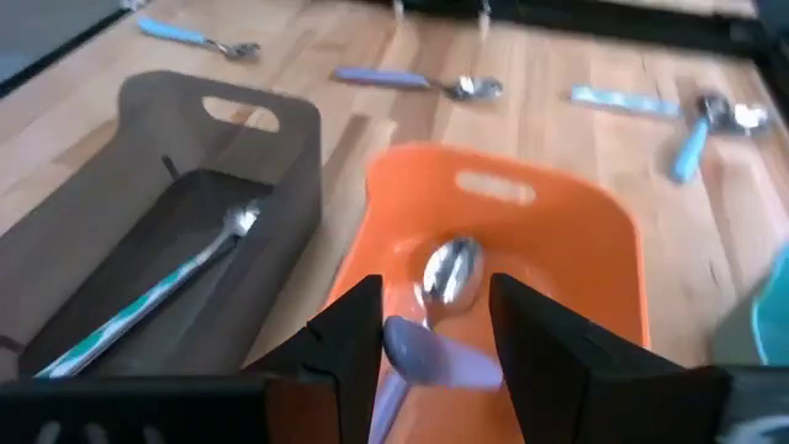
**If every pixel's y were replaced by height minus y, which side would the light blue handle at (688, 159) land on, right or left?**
right

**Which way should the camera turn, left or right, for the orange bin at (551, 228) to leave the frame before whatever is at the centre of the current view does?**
left

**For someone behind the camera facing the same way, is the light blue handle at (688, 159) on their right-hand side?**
yes

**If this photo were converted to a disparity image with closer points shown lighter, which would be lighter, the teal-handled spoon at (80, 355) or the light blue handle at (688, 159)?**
the teal-handled spoon

